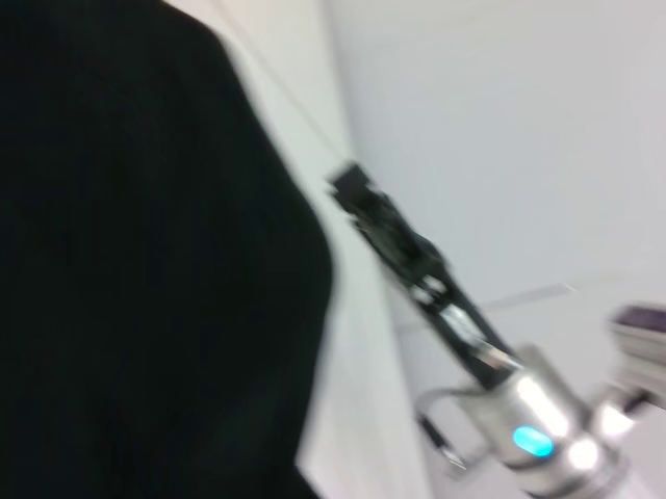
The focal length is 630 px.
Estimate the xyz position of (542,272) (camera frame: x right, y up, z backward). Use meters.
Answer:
(0.213, -0.020, -0.627)

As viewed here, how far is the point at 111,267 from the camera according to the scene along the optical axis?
0.22 m

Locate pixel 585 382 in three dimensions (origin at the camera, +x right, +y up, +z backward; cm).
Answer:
(24.4, -12.2, -60.2)

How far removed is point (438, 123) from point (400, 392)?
28.7 cm

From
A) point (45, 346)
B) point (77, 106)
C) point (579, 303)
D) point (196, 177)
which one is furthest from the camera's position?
point (579, 303)

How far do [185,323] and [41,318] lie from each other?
7.8 centimetres

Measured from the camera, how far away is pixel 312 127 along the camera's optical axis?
2.006 ft

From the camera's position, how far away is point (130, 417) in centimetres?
20.4

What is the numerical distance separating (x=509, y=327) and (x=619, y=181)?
0.18 metres

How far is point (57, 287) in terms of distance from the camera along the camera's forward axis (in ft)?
0.62

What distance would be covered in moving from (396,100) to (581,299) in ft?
0.93

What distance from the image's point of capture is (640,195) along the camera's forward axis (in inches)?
24.14

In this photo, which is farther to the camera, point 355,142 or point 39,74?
point 355,142

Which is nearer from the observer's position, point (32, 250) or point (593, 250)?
point (32, 250)

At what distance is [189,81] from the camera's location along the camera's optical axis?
33.3 cm

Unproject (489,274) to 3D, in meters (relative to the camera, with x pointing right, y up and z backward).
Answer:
(0.165, -0.022, -0.641)

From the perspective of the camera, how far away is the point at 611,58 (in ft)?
2.09

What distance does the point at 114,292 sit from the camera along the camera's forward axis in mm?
215

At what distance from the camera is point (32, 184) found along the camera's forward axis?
0.632 ft

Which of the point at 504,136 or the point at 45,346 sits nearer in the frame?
the point at 45,346

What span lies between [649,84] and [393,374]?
1.251ft

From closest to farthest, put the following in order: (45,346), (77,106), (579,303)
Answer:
1. (45,346)
2. (77,106)
3. (579,303)
